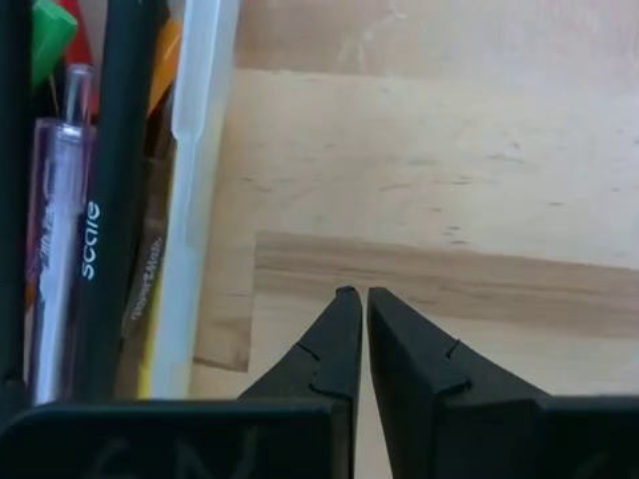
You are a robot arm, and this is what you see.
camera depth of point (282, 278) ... 127 mm
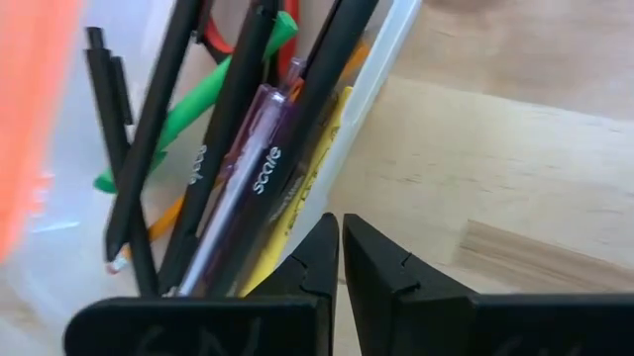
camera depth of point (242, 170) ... 125 mm
